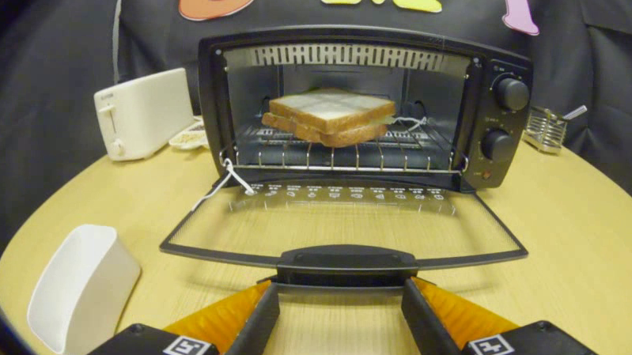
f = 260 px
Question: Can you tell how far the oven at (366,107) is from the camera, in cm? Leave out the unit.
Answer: 22.9

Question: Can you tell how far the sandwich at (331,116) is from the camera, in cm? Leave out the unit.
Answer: 21.1

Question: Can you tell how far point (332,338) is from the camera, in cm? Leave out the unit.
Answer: 12.2

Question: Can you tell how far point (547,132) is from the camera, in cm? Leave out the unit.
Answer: 38.5

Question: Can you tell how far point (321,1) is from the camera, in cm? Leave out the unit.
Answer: 52.8

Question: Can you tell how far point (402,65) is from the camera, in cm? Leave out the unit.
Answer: 20.6

